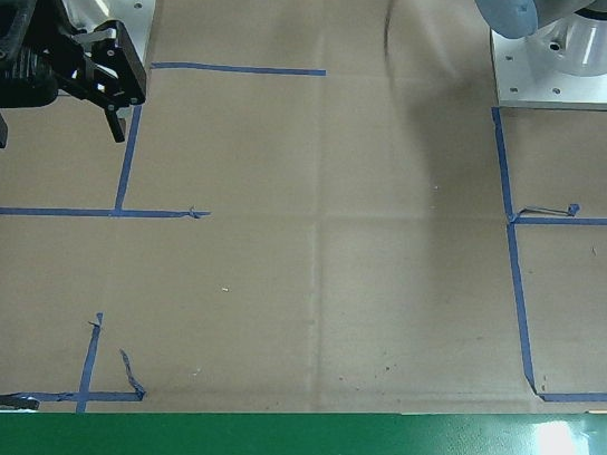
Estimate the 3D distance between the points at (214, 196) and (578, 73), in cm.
53.6
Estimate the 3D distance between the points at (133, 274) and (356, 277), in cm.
26.4
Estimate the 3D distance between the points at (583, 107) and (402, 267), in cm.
36.9
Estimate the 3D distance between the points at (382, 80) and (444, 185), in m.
0.198
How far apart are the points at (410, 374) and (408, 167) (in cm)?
29.7
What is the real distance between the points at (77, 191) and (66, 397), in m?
0.281
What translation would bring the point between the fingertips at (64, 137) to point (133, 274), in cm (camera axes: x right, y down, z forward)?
-3.8, 10.8, 29.6
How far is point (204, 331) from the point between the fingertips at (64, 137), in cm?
32.2
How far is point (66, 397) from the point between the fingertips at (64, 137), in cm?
33.4
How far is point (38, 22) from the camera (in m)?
0.492
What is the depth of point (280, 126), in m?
1.035
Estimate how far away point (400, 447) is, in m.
0.762
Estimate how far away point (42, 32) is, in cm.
50.0
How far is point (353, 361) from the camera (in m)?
0.878
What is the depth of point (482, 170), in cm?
102.7
